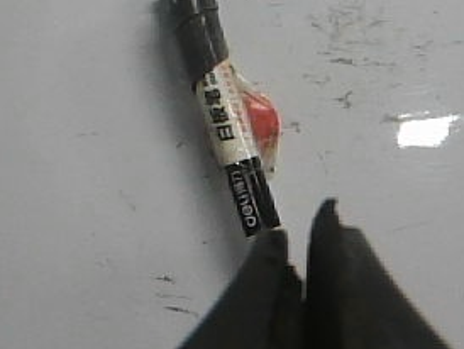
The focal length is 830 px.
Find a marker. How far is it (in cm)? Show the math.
Position in the image: (188, 0)
Edge pixels: (201, 105), (241, 92)
Apparent size = sqrt((241 - 201)^2 + (105 - 92)^2) = 42 px
Real size ≈ 1.6 cm
Distance from the camera = focal length * real size / apparent size = 830 * 1.6 / 42 = 31.6 cm
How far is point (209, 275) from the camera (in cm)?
33.6
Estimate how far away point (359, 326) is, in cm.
8.9
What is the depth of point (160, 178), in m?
0.340
